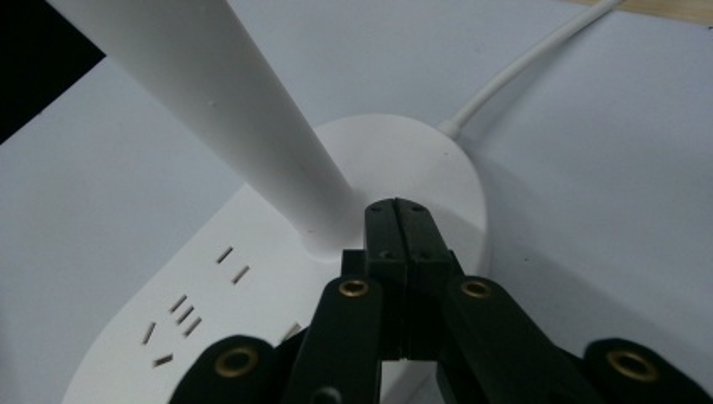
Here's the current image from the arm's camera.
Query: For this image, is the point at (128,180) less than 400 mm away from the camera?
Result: yes
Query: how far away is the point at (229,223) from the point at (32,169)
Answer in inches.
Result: I get 10.2 in.
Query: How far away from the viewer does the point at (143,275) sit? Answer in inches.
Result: That's 7.6 in.
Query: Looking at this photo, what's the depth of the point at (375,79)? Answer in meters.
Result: I'd estimate 0.203 m.
